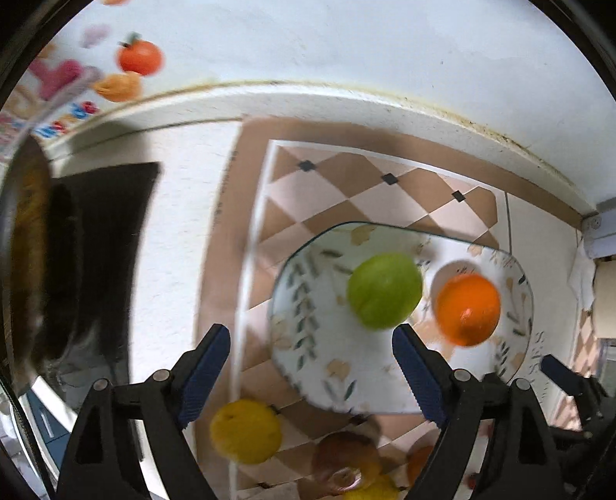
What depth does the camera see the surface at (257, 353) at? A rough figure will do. 8 inches
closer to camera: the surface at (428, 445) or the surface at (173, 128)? the surface at (428, 445)
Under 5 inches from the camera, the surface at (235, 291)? no
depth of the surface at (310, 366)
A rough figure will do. 7 inches
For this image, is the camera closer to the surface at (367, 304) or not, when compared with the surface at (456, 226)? yes
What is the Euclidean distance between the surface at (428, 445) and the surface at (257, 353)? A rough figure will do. 9 inches
